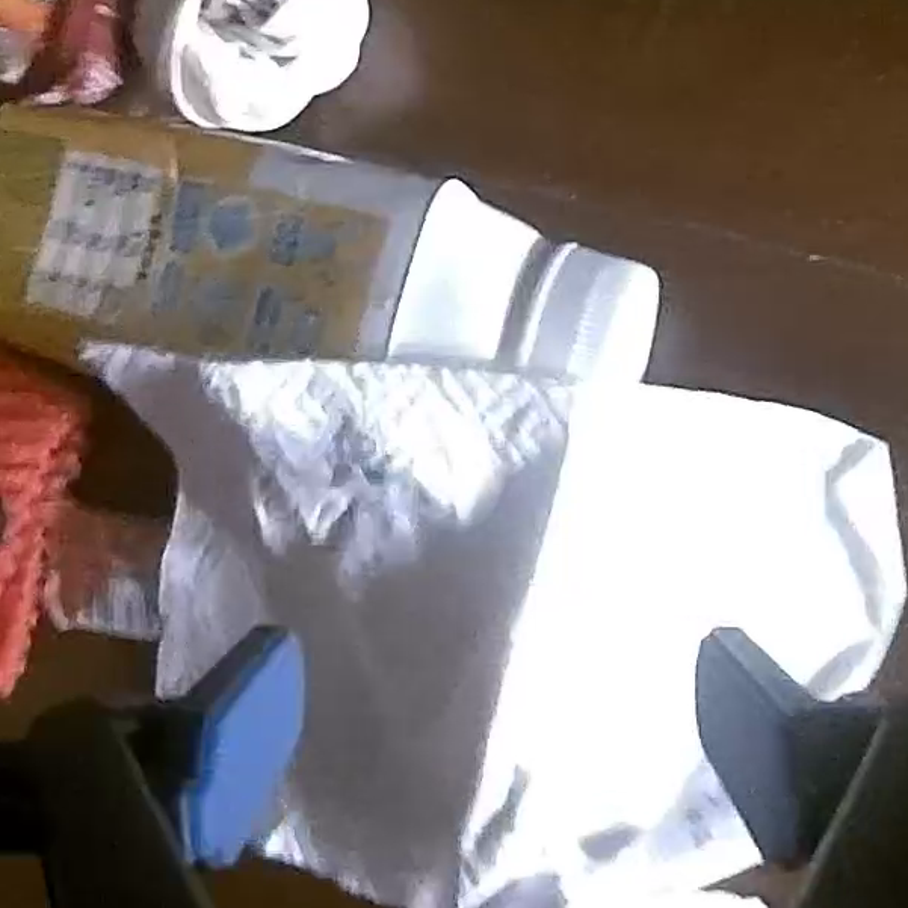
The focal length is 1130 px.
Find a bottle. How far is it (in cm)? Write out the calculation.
Position in the image: (95, 230)
Edges: (292, 355), (314, 151)
Size in the image = sqrt((314 - 292)^2 + (355 - 151)^2) = 205 px
Physical size ≈ 3.6 cm
Distance from the camera = focal length * physical size / size in the image = 1130 * 3.6 / 205 = 19.8 cm
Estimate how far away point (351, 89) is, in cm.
22.8
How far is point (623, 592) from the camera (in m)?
0.196
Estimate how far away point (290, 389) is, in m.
0.188
